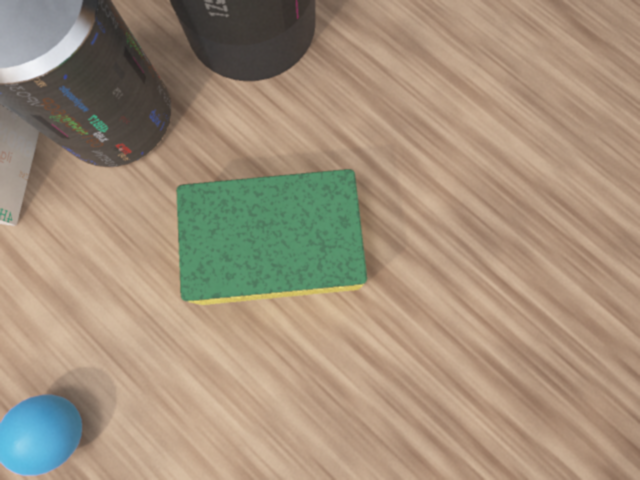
Q: Please tell me the depth of point x=117, y=1 as seen from the camera. I need it in mm.
A: 321
Q: the depth at the ball located at x=39, y=434, in mm?
A: 233
Q: Estimate the distance from the camera to point x=294, y=246. I need it in mm.
A: 250
Q: What is the depth value of the sponge located at x=270, y=237, in mm?
A: 251
Q: Quick one: depth of point x=123, y=230, in mm?
A: 291
Q: Point x=593, y=456 and point x=47, y=3: which is further from the camera?
A: point x=593, y=456
Q: Work out how far point x=47, y=3 is from the sponge located at x=270, y=237. I need it in mm.
A: 142
Q: Depth of point x=41, y=422 from the viewer, in mm?
A: 236
